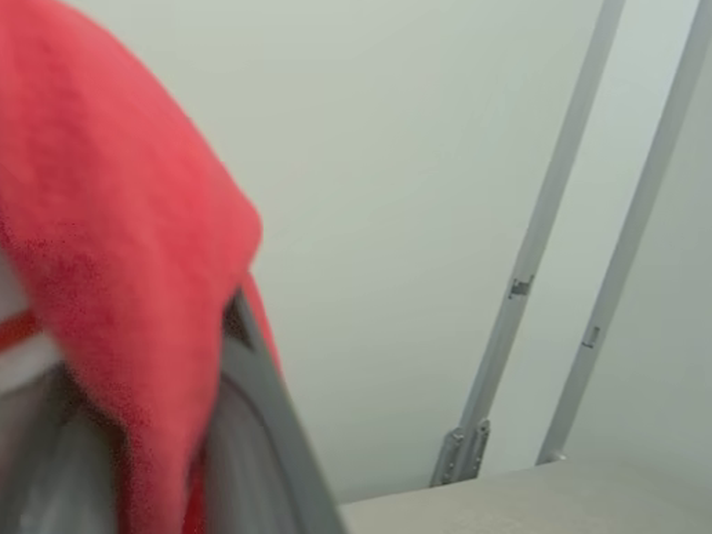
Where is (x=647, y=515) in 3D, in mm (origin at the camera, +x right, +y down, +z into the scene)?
(308, 269, 855)

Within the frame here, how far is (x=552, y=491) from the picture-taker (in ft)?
2.720

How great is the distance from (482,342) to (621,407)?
9.27 inches

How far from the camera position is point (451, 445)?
134.0cm

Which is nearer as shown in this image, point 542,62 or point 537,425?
point 542,62

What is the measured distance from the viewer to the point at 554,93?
1128 mm

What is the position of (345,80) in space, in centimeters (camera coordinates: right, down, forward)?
(-1.2, -22.6, 82.6)

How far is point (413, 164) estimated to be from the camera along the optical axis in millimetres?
971

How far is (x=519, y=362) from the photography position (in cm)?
127.4

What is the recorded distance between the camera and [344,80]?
823 mm

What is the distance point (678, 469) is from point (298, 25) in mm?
808

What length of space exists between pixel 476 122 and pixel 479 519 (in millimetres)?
546

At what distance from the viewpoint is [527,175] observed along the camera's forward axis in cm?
116.8

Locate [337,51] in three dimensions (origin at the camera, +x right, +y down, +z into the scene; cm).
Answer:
(-2.1, -25.4, 79.9)

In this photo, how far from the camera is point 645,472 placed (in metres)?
0.969

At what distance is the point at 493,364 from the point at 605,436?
0.679 feet

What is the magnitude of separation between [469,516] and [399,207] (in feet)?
1.382

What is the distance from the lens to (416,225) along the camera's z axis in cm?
102.7

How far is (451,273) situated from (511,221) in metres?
0.140
